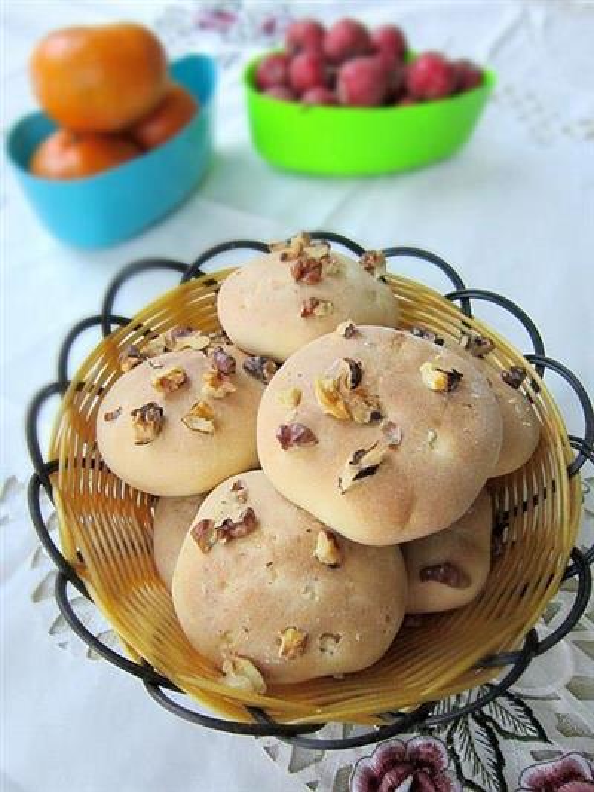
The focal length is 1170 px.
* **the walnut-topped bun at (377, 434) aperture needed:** 9.2 centimeters
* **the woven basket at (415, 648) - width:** 20.7 centimeters
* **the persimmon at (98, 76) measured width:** 7.3 centimeters
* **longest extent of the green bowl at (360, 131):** 12.9 centimeters
